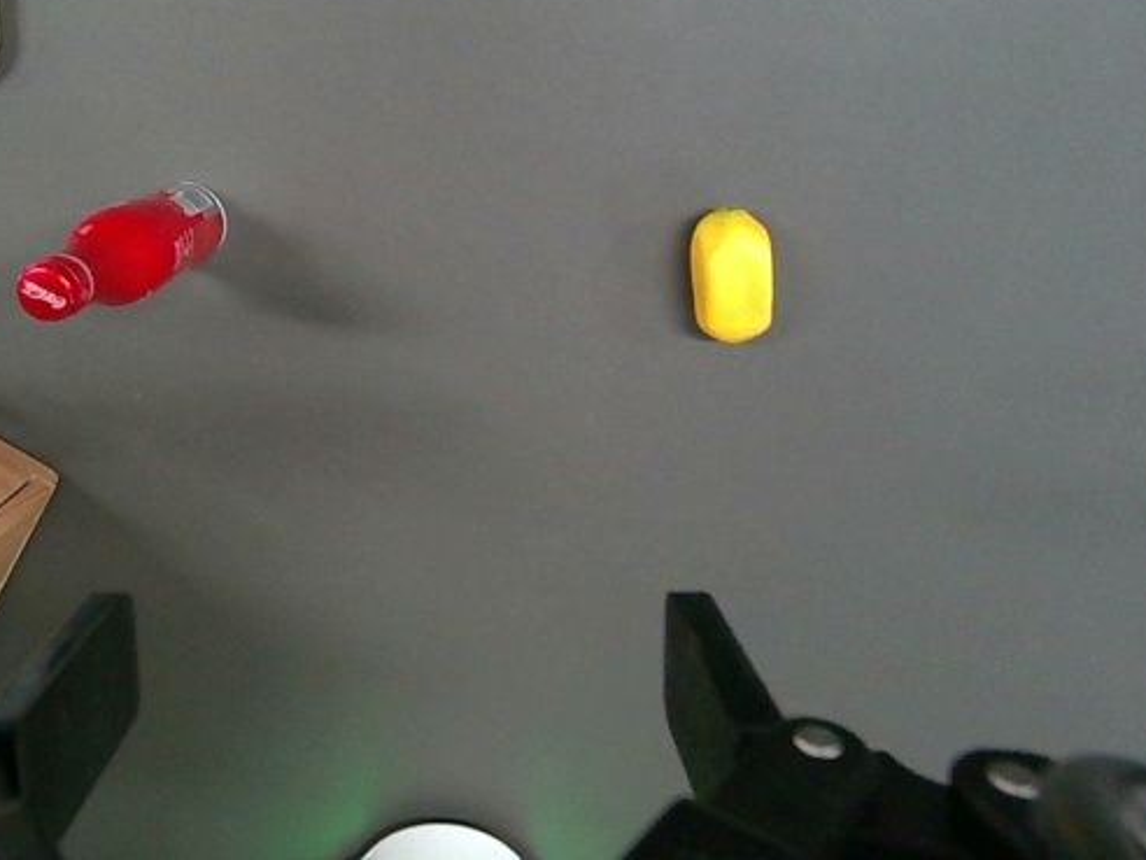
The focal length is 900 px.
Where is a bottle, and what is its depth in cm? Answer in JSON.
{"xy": [138, 243], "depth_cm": 46.0}
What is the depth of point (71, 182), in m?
0.574
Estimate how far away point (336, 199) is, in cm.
56.8
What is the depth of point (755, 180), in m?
0.550
